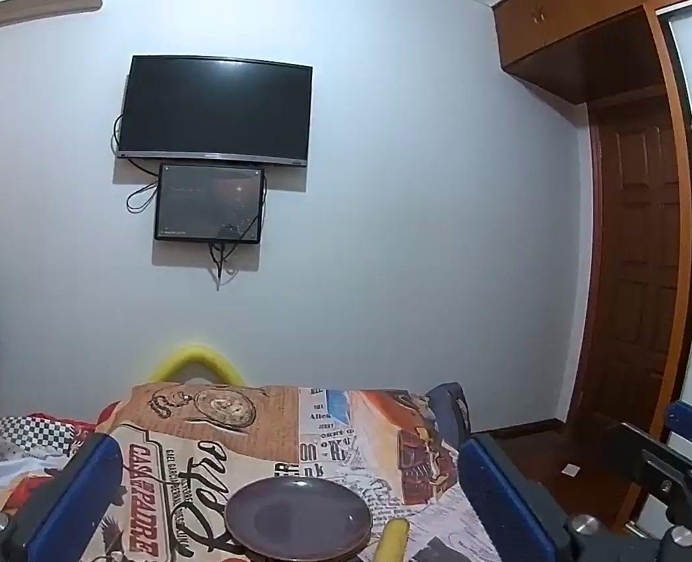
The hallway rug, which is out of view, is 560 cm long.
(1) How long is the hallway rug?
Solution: 560 cm
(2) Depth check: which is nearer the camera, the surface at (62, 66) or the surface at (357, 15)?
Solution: surface at (62, 66)
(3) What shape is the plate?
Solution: Round
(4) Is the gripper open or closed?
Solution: Open
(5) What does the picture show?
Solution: A room with screens on a pale wall and a plate beside a yellow object on a printed cloth.
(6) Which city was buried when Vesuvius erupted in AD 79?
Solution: Pompeii was buried by the eruption of Vesuvius in AD 79.
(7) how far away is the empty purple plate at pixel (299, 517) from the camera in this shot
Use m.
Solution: 0.47
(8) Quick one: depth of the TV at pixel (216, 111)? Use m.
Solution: 1.38
